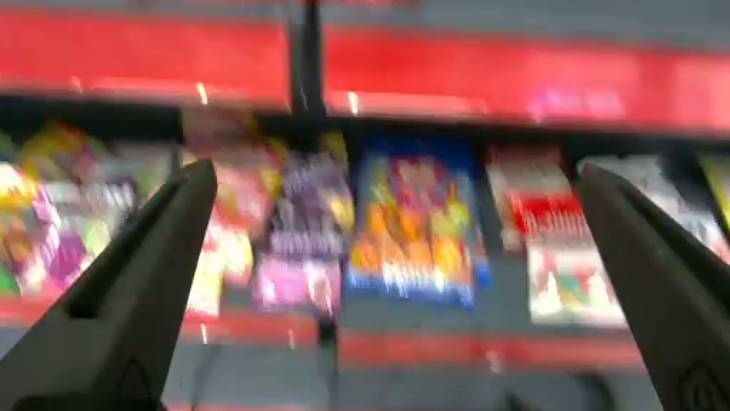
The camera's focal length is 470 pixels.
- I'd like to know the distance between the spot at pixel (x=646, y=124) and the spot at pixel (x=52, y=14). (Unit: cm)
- 31.4 cm
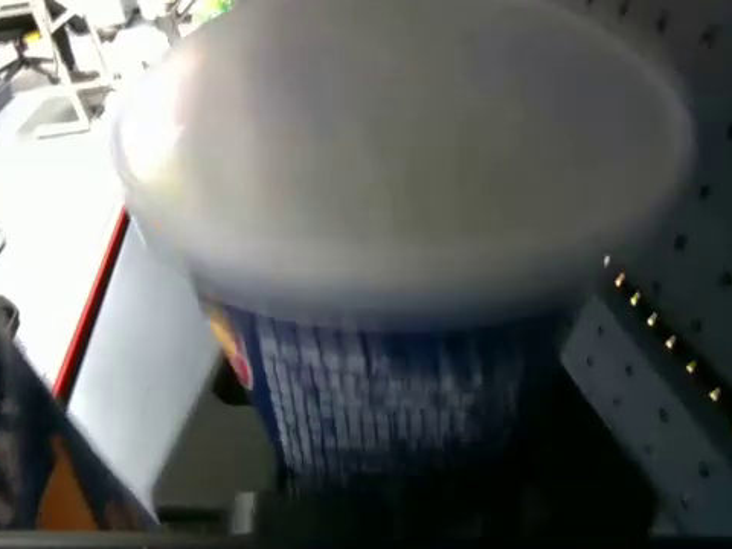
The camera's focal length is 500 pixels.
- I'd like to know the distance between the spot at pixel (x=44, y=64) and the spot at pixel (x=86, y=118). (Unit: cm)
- 72.6 cm
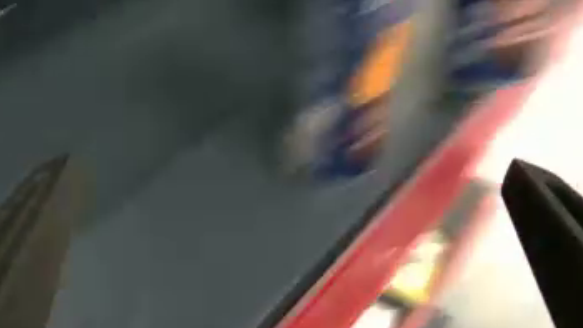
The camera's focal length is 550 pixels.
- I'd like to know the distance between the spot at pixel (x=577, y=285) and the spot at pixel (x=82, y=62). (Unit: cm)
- 39.5 cm
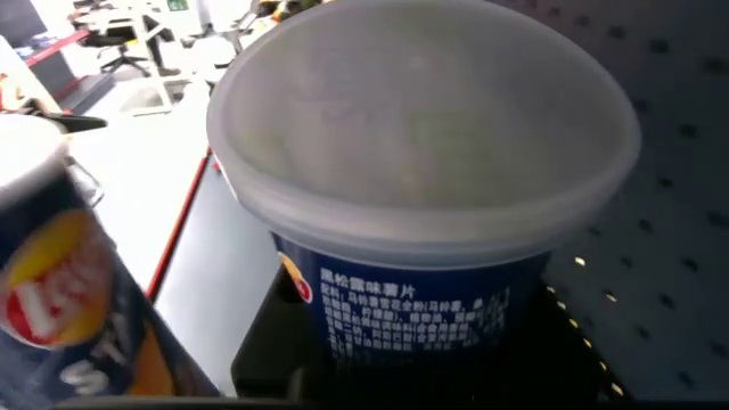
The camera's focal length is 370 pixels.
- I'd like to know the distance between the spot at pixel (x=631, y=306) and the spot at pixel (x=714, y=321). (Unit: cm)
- 3.9 cm
